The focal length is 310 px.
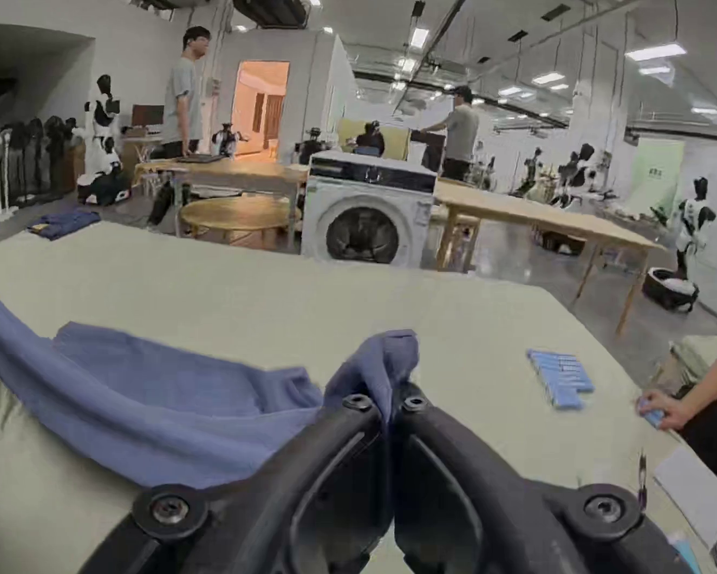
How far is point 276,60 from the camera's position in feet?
15.854

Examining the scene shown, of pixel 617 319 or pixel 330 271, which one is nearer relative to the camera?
pixel 330 271

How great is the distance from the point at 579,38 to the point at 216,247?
25.236 feet

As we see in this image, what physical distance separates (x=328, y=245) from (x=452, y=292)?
76.7 centimetres

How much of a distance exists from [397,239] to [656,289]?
125.07 inches

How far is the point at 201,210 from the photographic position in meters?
1.710

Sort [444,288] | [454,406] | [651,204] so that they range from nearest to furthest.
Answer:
[454,406] < [444,288] < [651,204]

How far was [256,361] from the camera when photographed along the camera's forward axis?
0.507 metres

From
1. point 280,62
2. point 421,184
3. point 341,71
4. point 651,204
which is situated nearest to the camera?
point 421,184

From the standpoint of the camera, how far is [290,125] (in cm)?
547.5

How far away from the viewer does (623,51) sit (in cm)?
331.4

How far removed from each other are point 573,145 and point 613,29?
9.565 ft

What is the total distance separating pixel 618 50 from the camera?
3.351 m

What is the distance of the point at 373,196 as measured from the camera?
4.333 feet

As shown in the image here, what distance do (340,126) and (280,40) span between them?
2515mm

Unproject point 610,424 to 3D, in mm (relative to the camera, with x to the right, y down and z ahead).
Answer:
(452, 275, 408)

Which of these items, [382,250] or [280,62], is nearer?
[382,250]

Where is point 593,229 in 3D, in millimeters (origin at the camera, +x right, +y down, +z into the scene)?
(1327, -290, 1380)

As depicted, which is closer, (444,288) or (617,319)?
(444,288)

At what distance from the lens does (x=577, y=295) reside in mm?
2310

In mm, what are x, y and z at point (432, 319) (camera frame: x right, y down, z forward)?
(175, 78, 713)

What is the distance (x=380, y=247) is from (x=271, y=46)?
583.0 centimetres

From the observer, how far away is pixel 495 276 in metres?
2.636
